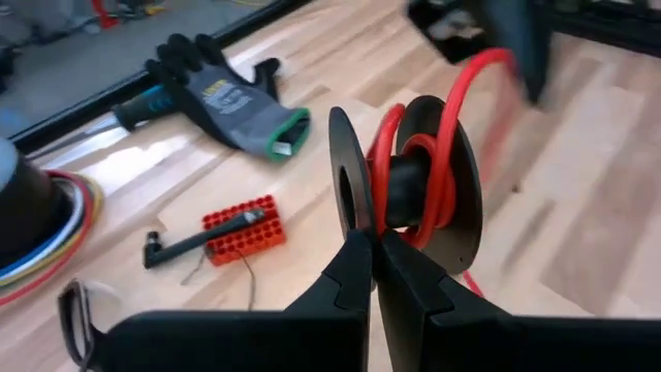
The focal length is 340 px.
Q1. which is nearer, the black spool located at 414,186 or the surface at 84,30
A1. The black spool located at 414,186.

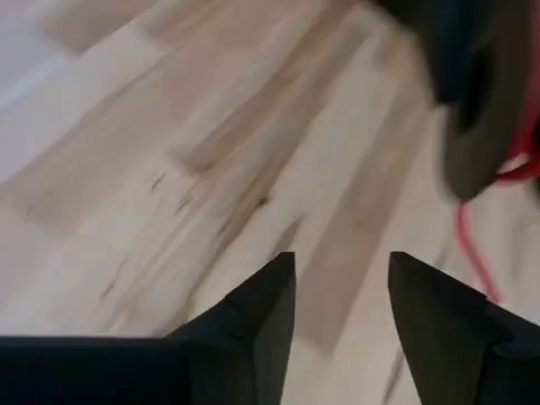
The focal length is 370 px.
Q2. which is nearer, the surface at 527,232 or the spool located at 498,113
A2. The spool located at 498,113.

